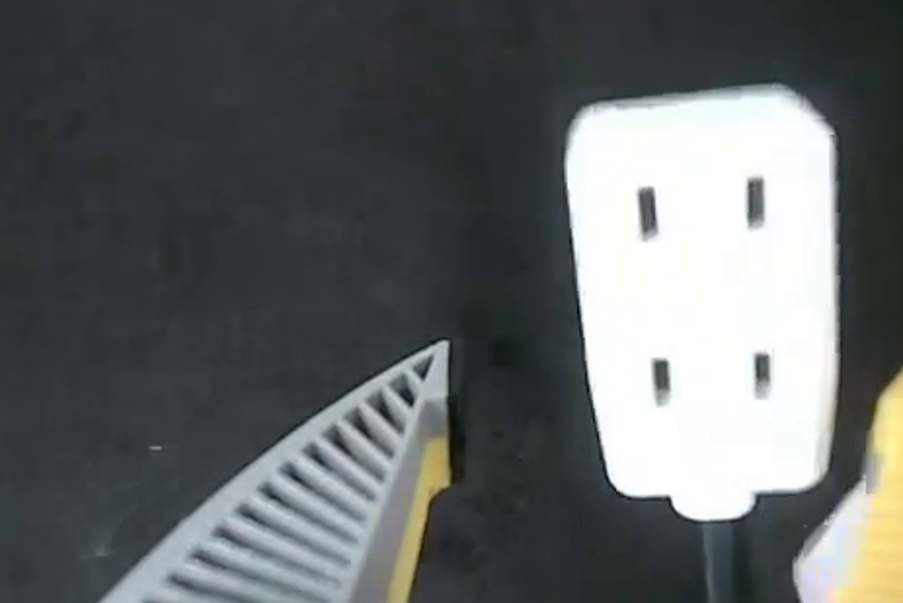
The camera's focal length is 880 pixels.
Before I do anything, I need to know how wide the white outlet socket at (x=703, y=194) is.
about 0.029 m
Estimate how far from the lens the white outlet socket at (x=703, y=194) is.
about 0.099 m
